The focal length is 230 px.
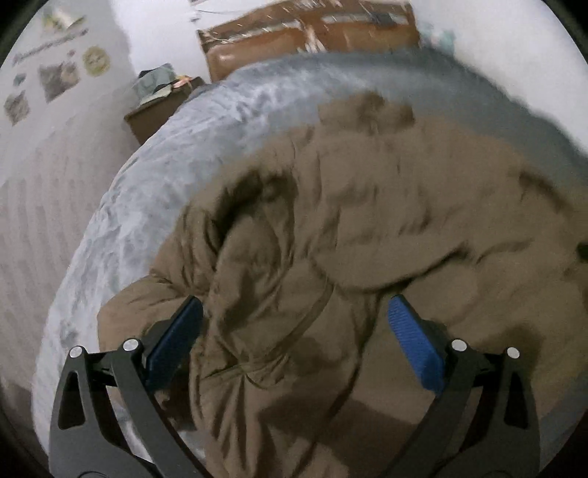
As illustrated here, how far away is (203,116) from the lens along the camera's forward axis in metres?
0.88

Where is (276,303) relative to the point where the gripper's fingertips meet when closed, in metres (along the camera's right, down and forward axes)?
(-0.016, 0.033, 0.091)

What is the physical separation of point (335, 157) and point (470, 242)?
0.728 feet

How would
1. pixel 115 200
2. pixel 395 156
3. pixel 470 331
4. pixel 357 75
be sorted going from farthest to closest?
pixel 357 75
pixel 115 200
pixel 395 156
pixel 470 331

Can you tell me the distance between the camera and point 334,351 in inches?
7.21

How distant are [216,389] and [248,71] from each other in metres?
1.67

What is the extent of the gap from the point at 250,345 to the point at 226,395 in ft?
0.18

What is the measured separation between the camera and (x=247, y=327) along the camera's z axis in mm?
204

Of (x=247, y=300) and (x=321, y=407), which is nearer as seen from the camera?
(x=321, y=407)

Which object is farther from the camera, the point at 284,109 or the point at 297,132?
the point at 284,109

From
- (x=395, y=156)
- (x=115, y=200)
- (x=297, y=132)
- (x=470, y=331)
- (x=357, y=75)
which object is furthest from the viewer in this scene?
(x=357, y=75)

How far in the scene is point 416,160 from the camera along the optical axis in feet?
0.94

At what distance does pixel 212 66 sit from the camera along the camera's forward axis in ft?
4.60

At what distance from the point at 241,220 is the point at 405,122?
341 mm

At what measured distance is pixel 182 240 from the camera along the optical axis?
28.6 centimetres

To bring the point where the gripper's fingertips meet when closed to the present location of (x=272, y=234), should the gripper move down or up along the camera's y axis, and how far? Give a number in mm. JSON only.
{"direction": "up", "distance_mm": 38}

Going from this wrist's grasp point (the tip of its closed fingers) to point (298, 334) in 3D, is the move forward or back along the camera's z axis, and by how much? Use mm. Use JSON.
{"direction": "forward", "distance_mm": 67}

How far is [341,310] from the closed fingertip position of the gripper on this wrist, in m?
0.10

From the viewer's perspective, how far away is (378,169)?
11.37 inches

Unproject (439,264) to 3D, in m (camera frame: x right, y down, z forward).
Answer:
(0.158, 0.029, 0.205)

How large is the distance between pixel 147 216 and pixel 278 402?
51.2 centimetres

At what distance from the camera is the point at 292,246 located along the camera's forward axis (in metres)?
0.25

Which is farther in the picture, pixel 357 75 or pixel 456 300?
pixel 357 75

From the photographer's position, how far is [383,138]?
0.34 metres

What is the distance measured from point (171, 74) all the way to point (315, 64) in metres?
1.33

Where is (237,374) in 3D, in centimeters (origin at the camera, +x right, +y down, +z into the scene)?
(-5.2, 12.9, 17.8)

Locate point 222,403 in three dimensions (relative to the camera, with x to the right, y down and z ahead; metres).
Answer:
(-0.064, 0.151, 0.156)
